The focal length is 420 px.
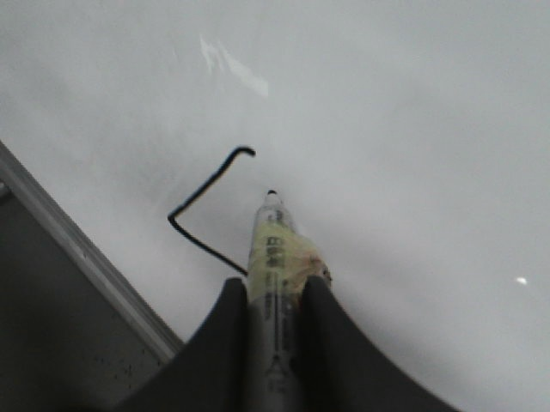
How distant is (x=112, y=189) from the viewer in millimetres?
245

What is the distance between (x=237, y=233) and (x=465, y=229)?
4.10 inches

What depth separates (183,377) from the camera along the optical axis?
7.0 cm

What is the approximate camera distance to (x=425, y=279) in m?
0.173

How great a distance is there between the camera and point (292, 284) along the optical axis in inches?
4.59

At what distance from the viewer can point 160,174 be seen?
22.8cm

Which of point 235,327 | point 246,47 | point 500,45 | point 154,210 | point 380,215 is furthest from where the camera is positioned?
point 154,210

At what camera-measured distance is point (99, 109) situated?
243mm

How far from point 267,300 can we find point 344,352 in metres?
0.033

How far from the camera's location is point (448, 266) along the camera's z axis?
168 mm

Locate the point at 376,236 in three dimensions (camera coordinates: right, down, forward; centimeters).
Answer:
(4.2, 1.7, 18.0)

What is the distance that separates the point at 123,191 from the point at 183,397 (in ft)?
0.641

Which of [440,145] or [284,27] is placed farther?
[284,27]

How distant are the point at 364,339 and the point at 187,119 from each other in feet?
0.534

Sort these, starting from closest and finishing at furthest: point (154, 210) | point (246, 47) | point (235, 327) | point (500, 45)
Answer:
point (235, 327)
point (500, 45)
point (246, 47)
point (154, 210)

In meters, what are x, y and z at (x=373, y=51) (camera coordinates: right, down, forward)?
(0.039, -0.060, 0.173)

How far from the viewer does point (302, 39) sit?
0.186 meters

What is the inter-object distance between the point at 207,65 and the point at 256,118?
0.038 m

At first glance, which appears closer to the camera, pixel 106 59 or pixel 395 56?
pixel 395 56

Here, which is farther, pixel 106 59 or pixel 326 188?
pixel 106 59

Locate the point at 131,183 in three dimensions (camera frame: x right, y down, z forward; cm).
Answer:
(-8.3, -0.8, 23.8)

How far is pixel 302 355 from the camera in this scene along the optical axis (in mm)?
96

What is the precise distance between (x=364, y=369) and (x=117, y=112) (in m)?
0.210
